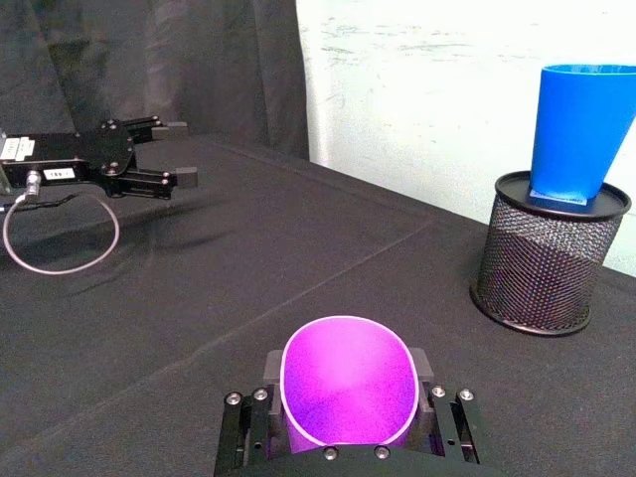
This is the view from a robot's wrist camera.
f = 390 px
Operator: the depth at the point at (x=510, y=20)?
[A] 292 mm [B] 593 mm
Robot: [B]
Operator: Which sits in front relative to the camera, the point at (x=376, y=343) or the point at (x=409, y=342)?
[A] the point at (x=376, y=343) [B] the point at (x=409, y=342)
Robot: [A]
Operator: Could you estimate how far the point at (x=355, y=114) is from the camera?
[A] 1616 mm [B] 536 mm [C] 2805 mm [D] 931 mm
Robot: [D]
Operator: Let me know whether the point at (x=373, y=134) is farther from the camera than 500 mm.
[A] No [B] Yes
Robot: [B]
Operator: Compute the depth of the point at (x=263, y=226) in camera coordinates.
[A] 459 mm [B] 1227 mm [C] 2006 mm [D] 751 mm
Robot: [A]
Operator: Quick check: how far is the point at (x=373, y=134) from the point at (x=263, y=226)?
[A] 538 mm [B] 284 mm [C] 149 mm
Robot: [A]
